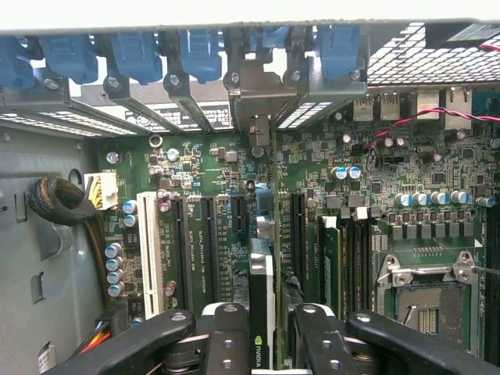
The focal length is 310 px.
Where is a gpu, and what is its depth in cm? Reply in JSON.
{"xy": [262, 312], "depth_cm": 14.5}
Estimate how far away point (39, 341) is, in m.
0.157
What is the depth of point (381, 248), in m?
0.221
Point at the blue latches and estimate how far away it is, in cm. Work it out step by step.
Pixel: (200, 51)
Opposite edges: (181, 57), (219, 55)
Size in the image = sqrt((219 - 181)**2 + (57 - 55)**2) = 38 px
Real size ~ 1.2 cm
Distance from the camera = focal length * real size / size in the image = 310 * 1.2 / 38 = 9.8 cm
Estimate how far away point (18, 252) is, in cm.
14.5
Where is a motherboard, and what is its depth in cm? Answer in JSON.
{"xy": [368, 202], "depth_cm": 21.9}
